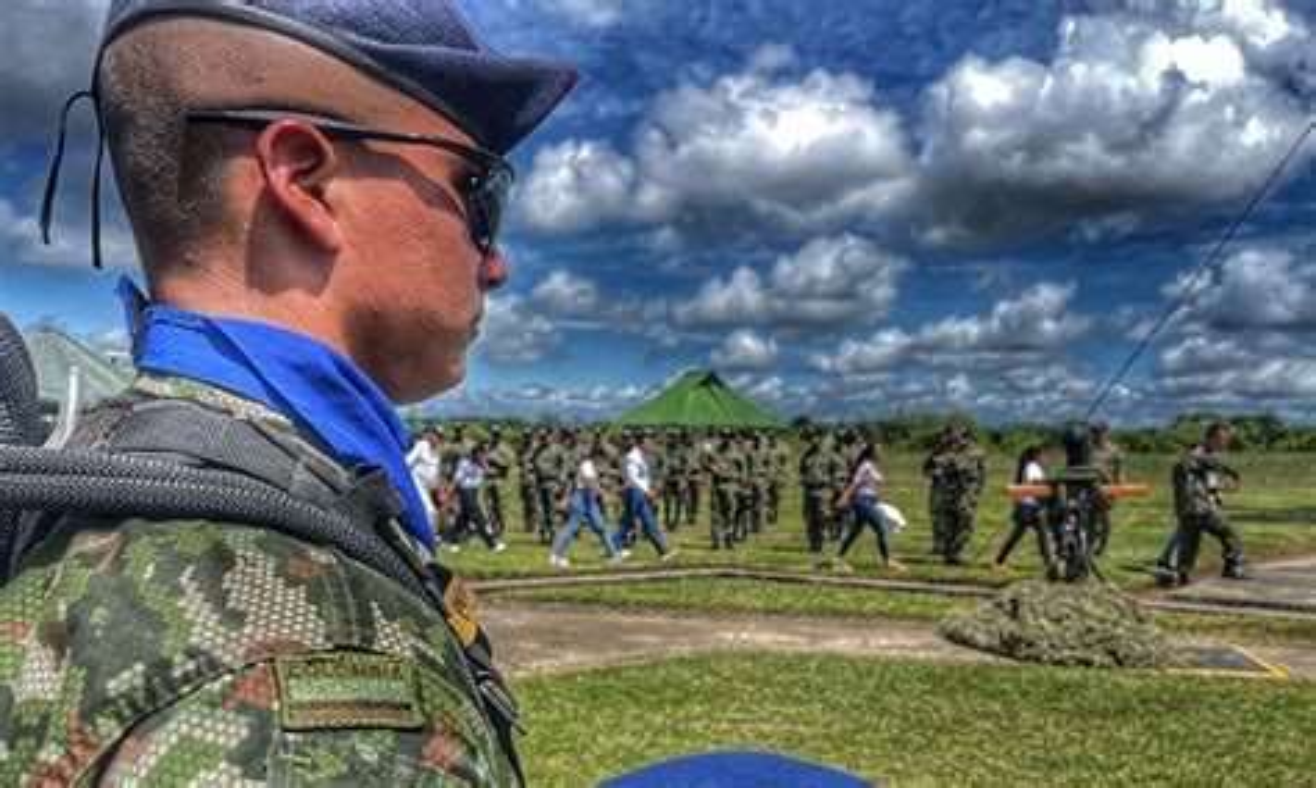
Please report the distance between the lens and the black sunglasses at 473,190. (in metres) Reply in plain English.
0.999 metres or so.
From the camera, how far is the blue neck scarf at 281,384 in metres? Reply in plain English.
I'd estimate 0.963 metres.
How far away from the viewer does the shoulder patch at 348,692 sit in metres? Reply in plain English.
0.910 metres.
